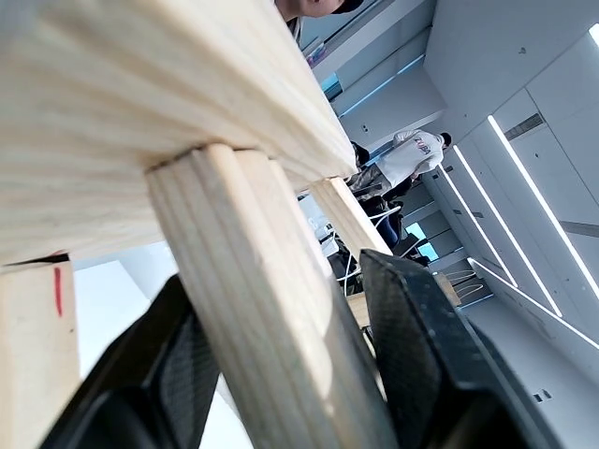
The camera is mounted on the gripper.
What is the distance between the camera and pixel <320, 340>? roughly 6.0cm
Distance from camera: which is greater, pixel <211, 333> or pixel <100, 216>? pixel <100, 216>
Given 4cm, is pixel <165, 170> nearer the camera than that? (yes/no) no
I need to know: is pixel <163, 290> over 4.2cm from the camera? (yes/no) yes
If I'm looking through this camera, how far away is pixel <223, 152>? roughly 6.1cm
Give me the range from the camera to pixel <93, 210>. roughly 7.9cm
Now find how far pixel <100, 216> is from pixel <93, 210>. roughly 1.2cm
